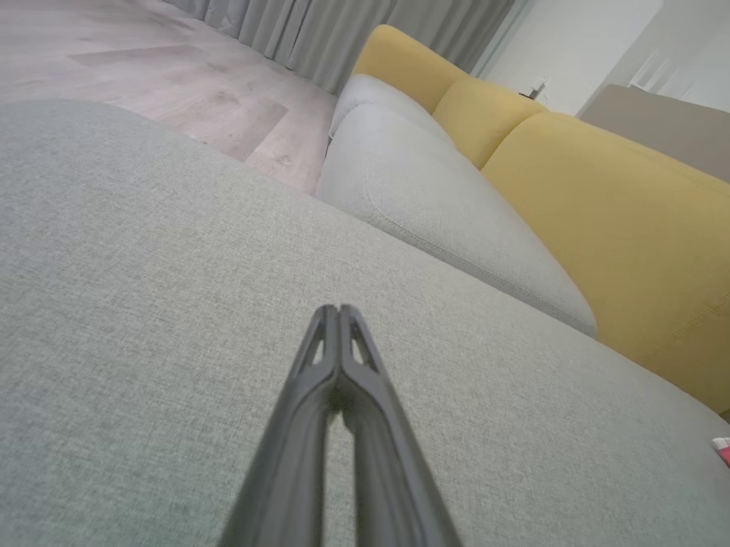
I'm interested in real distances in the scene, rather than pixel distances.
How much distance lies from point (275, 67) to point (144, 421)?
334.8 cm

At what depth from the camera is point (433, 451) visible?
0.198m

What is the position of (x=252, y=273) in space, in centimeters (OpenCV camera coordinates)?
(-7.3, 0.0, 23.4)

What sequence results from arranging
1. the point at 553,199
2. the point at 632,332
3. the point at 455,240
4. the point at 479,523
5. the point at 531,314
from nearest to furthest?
the point at 479,523
the point at 531,314
the point at 455,240
the point at 632,332
the point at 553,199

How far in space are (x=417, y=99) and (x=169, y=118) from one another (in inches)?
72.07

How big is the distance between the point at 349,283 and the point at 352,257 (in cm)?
4.3

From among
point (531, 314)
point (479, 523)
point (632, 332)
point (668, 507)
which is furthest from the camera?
point (632, 332)

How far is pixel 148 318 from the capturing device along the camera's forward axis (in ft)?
0.562

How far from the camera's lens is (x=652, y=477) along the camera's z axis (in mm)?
290

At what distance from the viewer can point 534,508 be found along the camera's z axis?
0.204 metres

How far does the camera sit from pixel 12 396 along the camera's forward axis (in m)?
0.119

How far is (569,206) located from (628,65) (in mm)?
1045

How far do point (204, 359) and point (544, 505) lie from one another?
20.5cm

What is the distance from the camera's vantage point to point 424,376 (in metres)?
0.241

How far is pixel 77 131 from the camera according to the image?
276mm

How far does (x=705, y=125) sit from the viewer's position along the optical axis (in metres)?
1.165

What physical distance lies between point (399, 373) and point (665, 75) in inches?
80.18

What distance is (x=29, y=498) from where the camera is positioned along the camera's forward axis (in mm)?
103

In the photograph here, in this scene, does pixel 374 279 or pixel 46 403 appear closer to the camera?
pixel 46 403

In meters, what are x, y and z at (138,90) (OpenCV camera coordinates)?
(-0.824, -0.668, 1.295)

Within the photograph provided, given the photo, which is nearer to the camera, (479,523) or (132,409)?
(132,409)

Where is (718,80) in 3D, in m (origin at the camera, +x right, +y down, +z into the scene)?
(1.362, -0.746, 1.476)

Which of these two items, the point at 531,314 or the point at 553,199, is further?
the point at 553,199
